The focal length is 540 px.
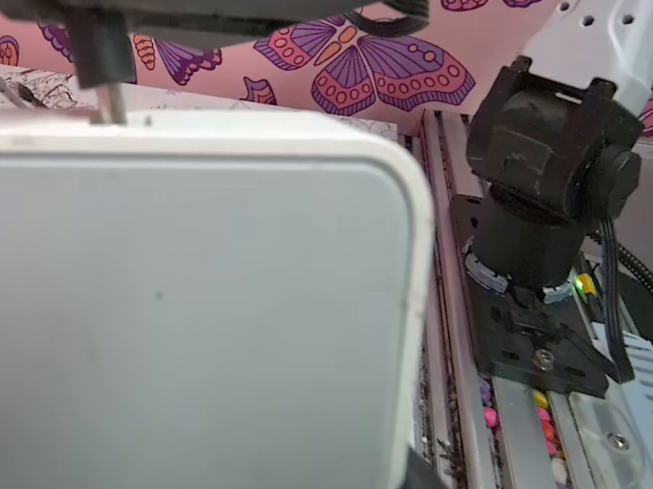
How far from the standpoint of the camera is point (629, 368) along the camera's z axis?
1.417 feet

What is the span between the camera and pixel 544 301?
462 millimetres

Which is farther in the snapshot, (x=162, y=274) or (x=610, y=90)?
(x=610, y=90)

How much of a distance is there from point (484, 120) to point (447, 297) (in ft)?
0.412

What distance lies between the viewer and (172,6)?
2.83 inches

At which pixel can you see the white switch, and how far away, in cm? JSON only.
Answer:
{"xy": [160, 330], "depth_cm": 6.8}

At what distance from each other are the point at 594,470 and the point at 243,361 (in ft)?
1.142

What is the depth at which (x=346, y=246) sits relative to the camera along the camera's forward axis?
2.89 inches

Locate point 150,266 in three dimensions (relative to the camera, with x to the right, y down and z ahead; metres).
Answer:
(-0.022, 0.003, 0.066)

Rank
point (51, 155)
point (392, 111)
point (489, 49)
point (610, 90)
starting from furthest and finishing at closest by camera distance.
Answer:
point (392, 111)
point (489, 49)
point (610, 90)
point (51, 155)

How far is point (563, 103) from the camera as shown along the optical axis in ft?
1.292

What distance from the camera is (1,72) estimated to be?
0.674 m

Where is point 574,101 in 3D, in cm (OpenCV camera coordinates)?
(14.5, -8.6, 39.4)

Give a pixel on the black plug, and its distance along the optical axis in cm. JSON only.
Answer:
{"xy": [99, 51], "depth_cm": 6.6}

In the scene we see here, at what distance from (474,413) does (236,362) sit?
1.100ft

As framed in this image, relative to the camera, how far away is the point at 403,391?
0.273 feet

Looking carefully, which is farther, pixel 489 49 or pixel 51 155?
pixel 489 49

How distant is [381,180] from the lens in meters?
0.073

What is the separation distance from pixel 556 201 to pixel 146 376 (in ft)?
1.196
